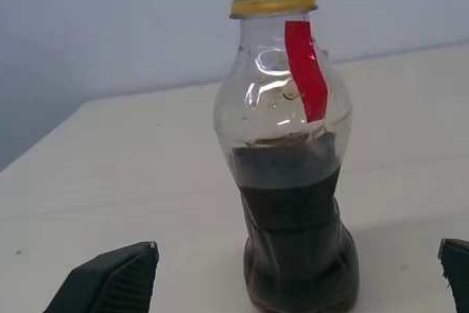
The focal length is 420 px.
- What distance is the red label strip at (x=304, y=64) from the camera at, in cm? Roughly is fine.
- 16cm
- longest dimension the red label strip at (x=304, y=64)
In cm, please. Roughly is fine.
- 4cm
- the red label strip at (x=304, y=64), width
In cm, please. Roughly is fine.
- 1cm
